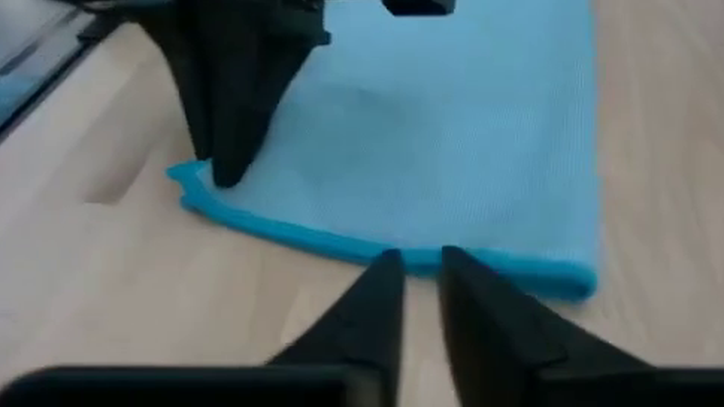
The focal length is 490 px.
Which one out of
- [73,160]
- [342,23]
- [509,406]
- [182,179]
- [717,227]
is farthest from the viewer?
[342,23]

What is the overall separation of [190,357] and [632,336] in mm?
142

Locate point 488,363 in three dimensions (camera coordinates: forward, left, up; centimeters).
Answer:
(7.4, -1.9, -2.4)

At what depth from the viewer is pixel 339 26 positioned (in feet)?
0.929

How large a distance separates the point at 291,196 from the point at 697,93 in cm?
18.6

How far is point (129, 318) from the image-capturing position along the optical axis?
0.578ft

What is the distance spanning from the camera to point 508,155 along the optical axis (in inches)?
7.94

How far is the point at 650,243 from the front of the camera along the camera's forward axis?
0.547 feet

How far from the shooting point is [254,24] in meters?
0.190

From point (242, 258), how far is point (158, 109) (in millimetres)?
116

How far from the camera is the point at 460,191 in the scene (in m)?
0.193

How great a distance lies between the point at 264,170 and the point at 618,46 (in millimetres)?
186

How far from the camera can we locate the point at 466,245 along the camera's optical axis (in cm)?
17.7

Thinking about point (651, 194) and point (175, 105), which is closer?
point (651, 194)

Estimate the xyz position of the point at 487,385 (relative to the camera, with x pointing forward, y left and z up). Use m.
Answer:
(0.075, -0.019, -0.028)

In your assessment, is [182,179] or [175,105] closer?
[182,179]

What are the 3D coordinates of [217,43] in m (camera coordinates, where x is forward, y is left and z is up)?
(0.195, 0.059, 0.065)

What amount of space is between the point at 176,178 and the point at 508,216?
14.4cm

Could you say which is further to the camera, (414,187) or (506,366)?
(414,187)

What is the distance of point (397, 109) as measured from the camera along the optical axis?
9.05 inches

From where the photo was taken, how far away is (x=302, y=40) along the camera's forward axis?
21.6 centimetres

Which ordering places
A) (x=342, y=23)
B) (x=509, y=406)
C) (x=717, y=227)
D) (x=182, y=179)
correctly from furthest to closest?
(x=342, y=23)
(x=182, y=179)
(x=717, y=227)
(x=509, y=406)
